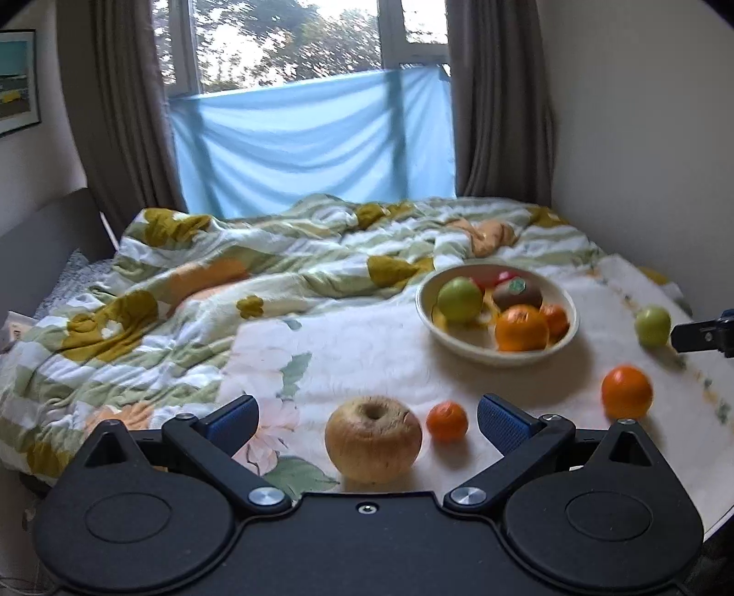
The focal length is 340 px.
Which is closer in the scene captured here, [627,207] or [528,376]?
[528,376]

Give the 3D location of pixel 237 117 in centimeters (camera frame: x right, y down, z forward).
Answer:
(-57.9, -90.8, 125.9)

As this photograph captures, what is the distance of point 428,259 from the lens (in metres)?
0.897

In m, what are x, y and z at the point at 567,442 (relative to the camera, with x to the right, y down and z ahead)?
(0.058, 0.035, 0.082)

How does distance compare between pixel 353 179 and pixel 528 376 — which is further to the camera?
pixel 353 179

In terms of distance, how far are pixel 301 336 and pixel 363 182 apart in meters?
1.284

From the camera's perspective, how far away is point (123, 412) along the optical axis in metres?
0.562

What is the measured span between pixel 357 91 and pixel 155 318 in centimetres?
122.6

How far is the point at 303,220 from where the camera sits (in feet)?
3.713

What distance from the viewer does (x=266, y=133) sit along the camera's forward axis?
132.6 centimetres

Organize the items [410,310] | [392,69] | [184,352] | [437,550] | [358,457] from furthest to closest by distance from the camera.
[392,69] > [184,352] > [410,310] > [358,457] > [437,550]

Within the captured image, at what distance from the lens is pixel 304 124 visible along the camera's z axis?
132.7cm

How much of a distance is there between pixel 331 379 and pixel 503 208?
1134 mm

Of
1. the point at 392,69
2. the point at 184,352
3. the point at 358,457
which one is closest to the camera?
the point at 358,457

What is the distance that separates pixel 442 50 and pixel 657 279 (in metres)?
1.330

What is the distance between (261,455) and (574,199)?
56.82 inches

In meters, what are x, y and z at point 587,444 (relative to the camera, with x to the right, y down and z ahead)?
(0.066, 0.037, 0.082)

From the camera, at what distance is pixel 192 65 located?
1065 millimetres

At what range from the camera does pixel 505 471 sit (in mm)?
69

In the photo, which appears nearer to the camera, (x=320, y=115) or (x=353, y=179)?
(x=320, y=115)

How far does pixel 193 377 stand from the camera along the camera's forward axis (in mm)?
627

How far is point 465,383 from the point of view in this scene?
0.327m

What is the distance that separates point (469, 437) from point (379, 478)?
0.096 metres
